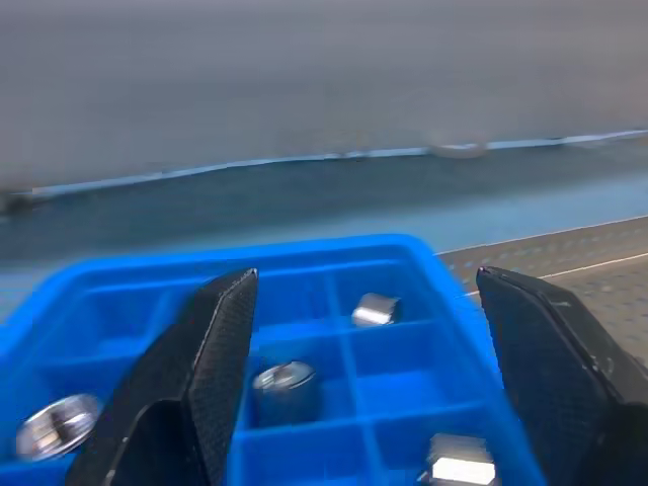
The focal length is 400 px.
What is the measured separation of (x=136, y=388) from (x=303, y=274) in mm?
191

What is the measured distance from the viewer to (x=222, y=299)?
8.2cm

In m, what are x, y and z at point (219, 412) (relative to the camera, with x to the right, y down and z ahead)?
(-0.019, 0.031, 0.073)

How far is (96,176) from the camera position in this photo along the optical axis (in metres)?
0.494

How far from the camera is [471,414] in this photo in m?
0.161

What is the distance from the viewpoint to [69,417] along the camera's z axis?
0.173 metres

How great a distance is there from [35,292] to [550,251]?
13.97 inches

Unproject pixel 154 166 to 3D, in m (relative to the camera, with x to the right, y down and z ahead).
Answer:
(-0.218, -0.103, 0.511)

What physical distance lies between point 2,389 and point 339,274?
0.580 ft

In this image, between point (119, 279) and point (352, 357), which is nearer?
point (352, 357)

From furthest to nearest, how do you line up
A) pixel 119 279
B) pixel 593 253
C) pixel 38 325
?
pixel 593 253 → pixel 119 279 → pixel 38 325

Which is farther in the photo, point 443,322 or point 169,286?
point 169,286

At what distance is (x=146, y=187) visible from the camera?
0.533 m

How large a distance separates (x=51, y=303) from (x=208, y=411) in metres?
0.194

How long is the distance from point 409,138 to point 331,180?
5.92 inches

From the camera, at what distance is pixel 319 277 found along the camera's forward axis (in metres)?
0.253

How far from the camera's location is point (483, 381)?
0.165 meters

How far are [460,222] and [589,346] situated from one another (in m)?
0.356

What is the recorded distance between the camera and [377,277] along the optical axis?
0.255m

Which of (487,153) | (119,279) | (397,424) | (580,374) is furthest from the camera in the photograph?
(487,153)

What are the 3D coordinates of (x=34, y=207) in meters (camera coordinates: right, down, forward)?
(-0.361, -0.049, 0.491)

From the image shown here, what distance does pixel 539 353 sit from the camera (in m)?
0.076
